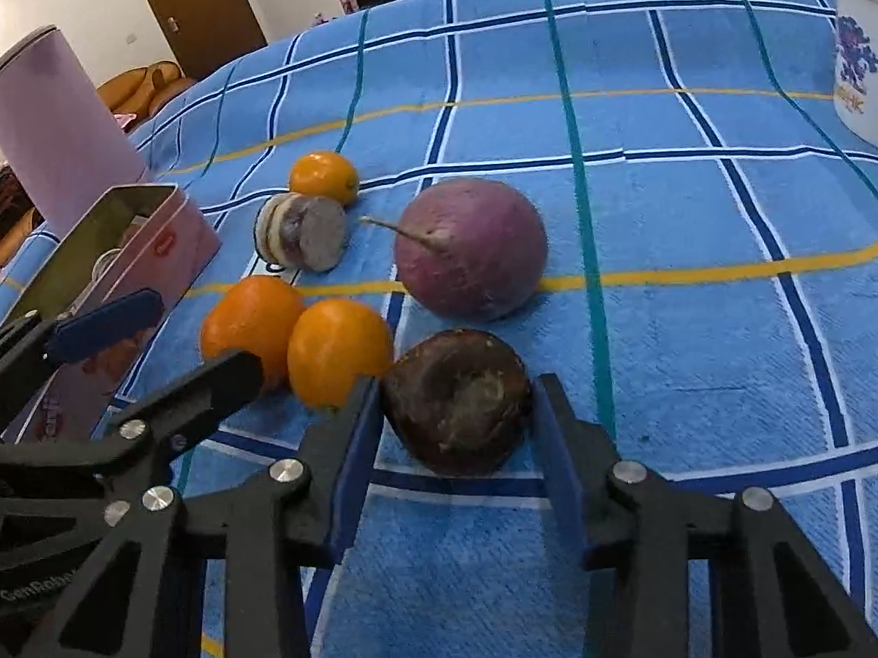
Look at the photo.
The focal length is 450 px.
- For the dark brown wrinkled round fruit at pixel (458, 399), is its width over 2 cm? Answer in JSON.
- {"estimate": true}
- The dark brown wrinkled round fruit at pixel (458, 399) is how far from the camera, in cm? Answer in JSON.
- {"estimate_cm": 11.0}
